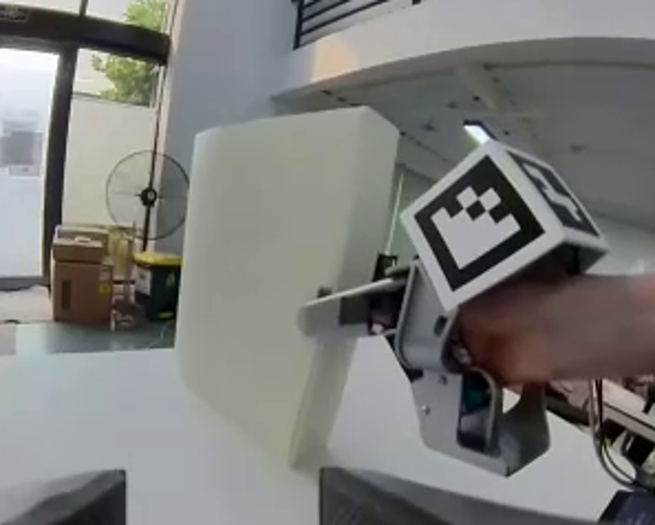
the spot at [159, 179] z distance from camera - 283.4 cm.
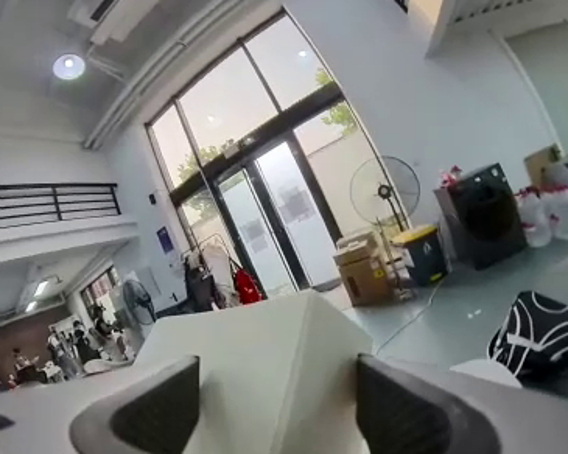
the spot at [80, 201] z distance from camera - 358.2 cm.
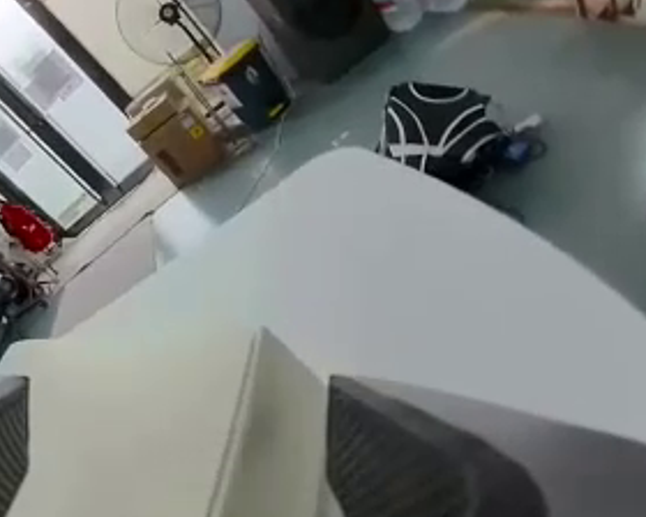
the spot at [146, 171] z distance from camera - 296.8 cm.
